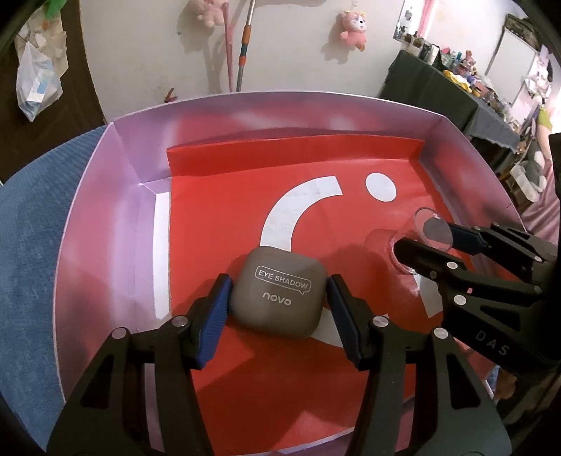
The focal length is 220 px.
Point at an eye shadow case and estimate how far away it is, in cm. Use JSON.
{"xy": [278, 296], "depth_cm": 10.6}
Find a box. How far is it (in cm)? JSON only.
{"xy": [105, 196], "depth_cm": 10.2}
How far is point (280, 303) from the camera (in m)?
0.10
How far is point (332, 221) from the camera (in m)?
0.16
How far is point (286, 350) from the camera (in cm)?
11.0
